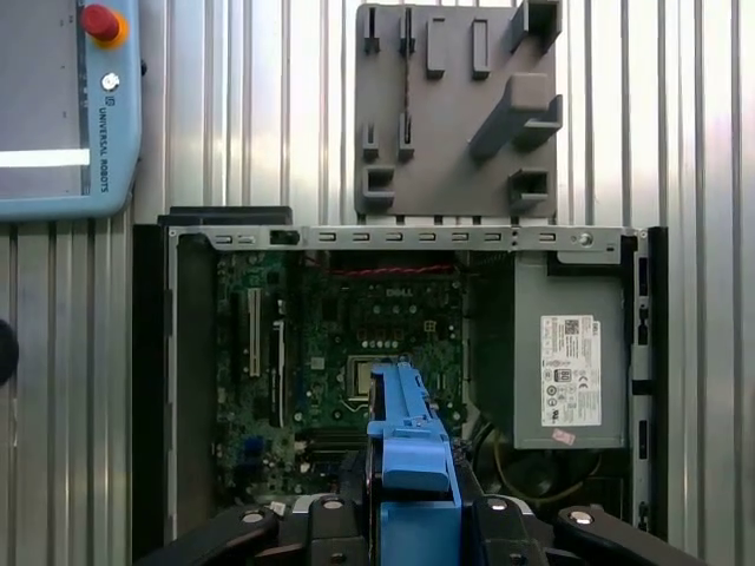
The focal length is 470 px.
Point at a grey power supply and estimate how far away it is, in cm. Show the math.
Location: (566, 354)
Edge pixels: (549, 275), (549, 447)
Size in the image = 447 - 275 = 172 px
True size: about 12.1 cm
Depth = focal length * true size / size in the image = 470 * 12.1 / 172 = 33.1 cm
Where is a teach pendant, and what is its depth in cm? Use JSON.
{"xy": [59, 106], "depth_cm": 44.2}
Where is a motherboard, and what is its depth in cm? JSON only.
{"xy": [343, 341], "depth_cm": 46.2}
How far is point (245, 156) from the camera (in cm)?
47.8
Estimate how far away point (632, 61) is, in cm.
48.9
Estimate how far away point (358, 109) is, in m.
0.474
